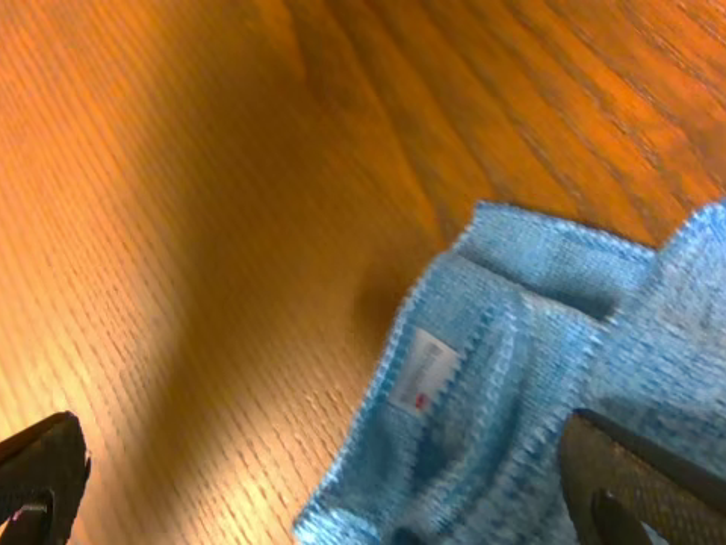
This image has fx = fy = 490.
- gripper approach offset of the small white tag @ (431, 362): 5 centimeters
- lateral gap from the gripper to the cloth @ (558, 320): 7 centimeters right
- the small white tag @ (431, 362) L/R of the fingertips: right
- end effector advance needed to reach the cloth @ (558, 320): 4 centimeters
